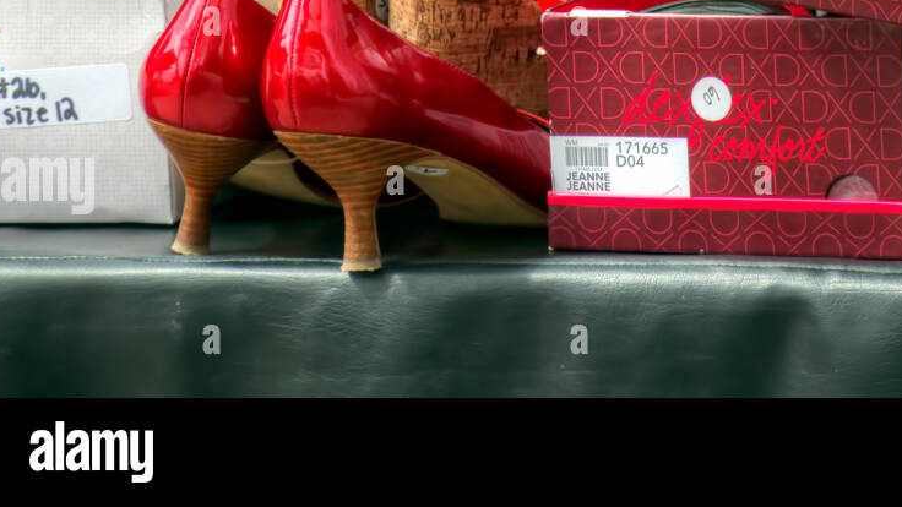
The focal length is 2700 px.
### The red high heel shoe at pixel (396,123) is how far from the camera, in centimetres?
131.4

